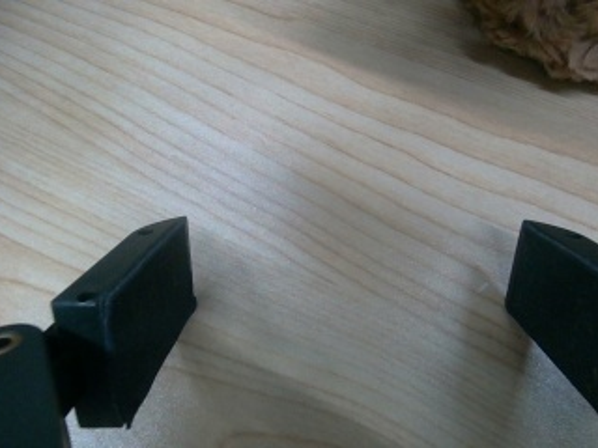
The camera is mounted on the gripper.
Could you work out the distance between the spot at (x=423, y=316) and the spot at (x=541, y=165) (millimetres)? 62 mm
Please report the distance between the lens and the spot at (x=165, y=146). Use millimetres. 127 mm
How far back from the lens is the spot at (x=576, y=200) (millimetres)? 114 mm
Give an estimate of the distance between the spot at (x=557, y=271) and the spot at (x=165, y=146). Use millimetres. 109 mm
